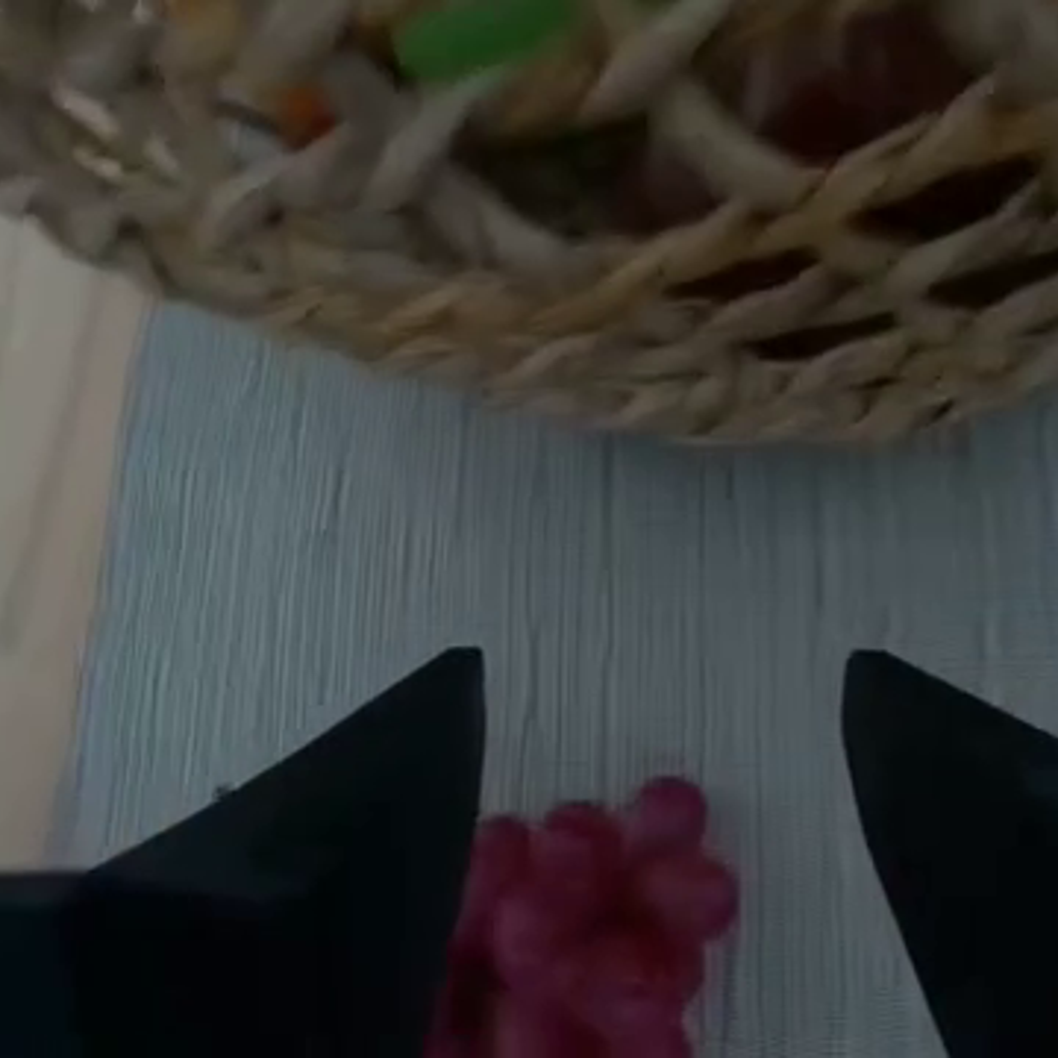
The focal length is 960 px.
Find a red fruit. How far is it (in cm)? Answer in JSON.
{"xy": [662, 818], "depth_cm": 18.7}
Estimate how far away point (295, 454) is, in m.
0.246
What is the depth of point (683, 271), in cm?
11.1
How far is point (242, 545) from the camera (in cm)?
24.2
